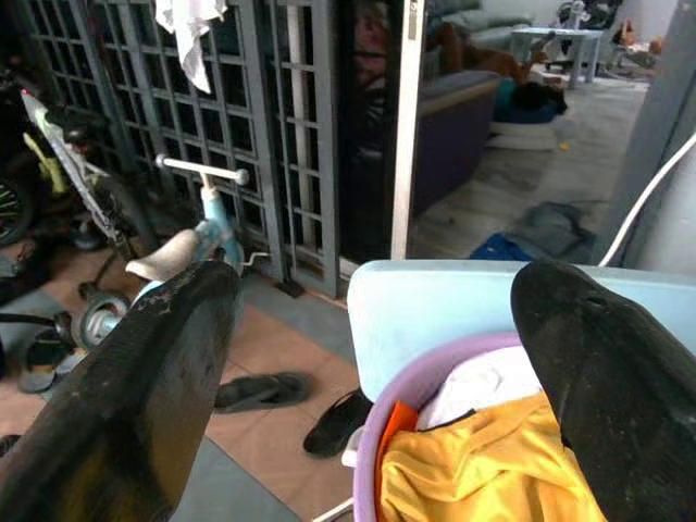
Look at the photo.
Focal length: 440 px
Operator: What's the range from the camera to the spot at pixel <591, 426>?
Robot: 7.5 cm
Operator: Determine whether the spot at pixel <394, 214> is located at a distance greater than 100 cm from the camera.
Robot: yep
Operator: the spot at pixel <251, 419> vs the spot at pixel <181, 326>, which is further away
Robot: the spot at pixel <251, 419>
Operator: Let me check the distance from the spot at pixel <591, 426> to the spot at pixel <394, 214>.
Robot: 125.8 cm
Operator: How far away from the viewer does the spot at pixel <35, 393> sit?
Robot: 114.0 cm
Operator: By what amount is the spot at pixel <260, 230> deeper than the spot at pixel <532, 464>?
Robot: 118.6 cm
